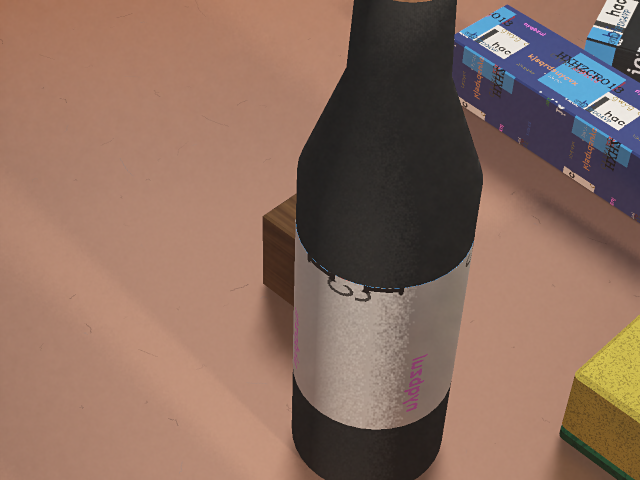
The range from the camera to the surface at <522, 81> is 61.7 centimeters.
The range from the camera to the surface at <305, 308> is 44.3 centimeters.
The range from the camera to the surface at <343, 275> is 41.4 centimeters.
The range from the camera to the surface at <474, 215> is 41.4 centimeters.
